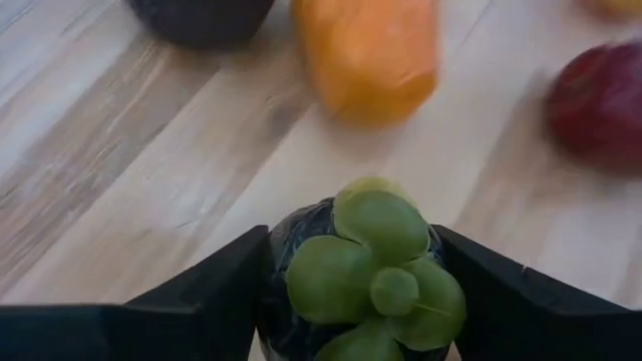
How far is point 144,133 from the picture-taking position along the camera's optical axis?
136 mm

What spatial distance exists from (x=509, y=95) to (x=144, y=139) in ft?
0.603

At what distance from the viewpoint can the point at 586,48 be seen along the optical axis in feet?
0.643

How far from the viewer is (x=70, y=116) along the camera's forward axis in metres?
0.131

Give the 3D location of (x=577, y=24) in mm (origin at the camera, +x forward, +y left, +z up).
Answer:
(199, -157, 99)

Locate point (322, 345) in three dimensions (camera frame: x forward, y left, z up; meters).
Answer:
(0.072, 0.000, -0.036)

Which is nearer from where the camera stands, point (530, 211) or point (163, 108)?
point (163, 108)

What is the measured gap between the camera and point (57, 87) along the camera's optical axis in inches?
5.22

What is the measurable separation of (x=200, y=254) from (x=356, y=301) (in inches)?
3.23

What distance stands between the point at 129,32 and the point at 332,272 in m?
0.143

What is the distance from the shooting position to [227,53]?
0.493ft

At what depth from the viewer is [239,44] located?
15.2cm

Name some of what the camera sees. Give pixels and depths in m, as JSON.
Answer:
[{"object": "green grapes", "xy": [373, 263], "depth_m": 0.074}]

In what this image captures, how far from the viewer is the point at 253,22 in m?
0.137

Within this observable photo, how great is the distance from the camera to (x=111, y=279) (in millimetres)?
122

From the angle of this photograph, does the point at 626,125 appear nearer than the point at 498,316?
No

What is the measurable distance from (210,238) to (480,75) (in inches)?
6.34

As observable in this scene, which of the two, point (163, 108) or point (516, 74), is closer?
point (163, 108)
